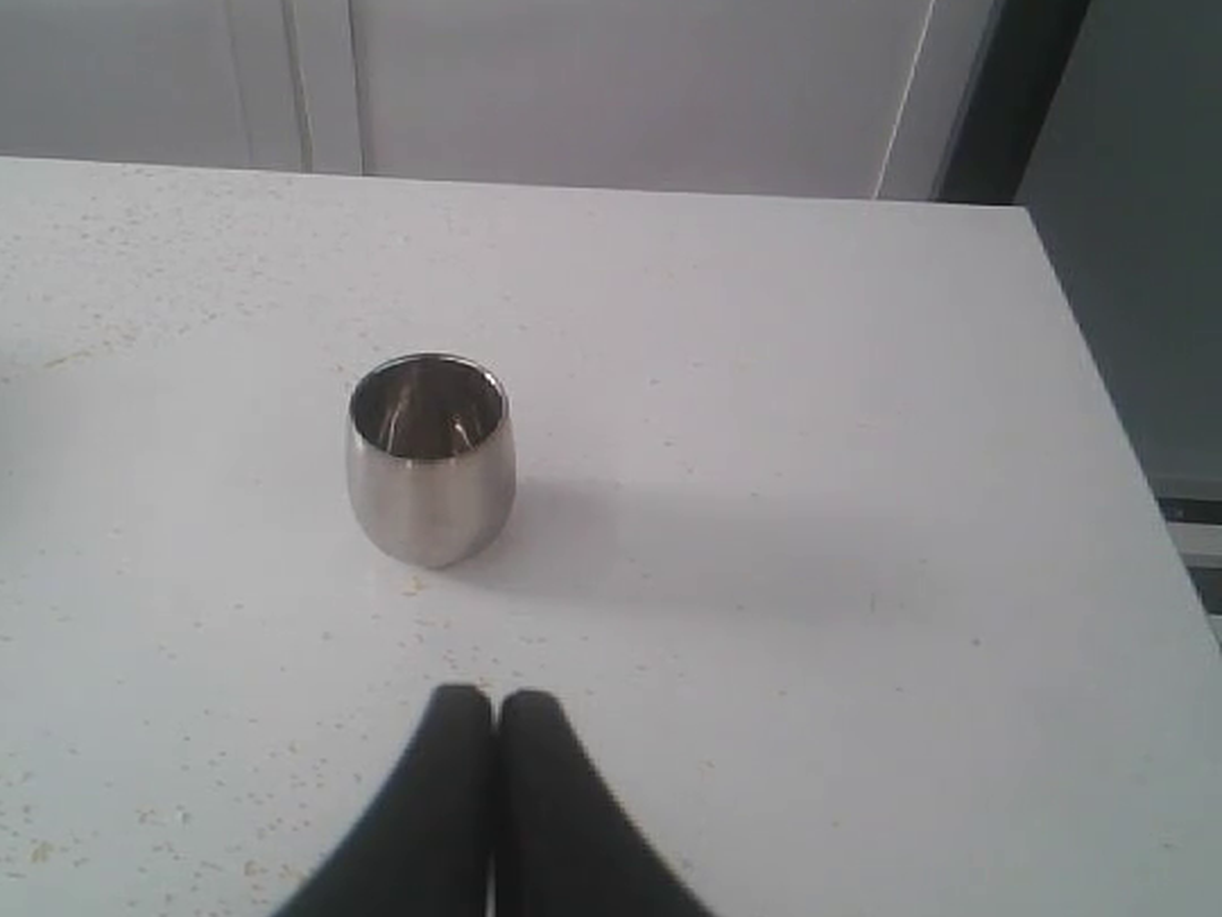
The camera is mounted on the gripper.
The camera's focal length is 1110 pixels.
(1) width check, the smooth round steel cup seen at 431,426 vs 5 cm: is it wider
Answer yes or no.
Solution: yes
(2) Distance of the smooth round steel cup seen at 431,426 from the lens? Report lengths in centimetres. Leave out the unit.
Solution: 50.7
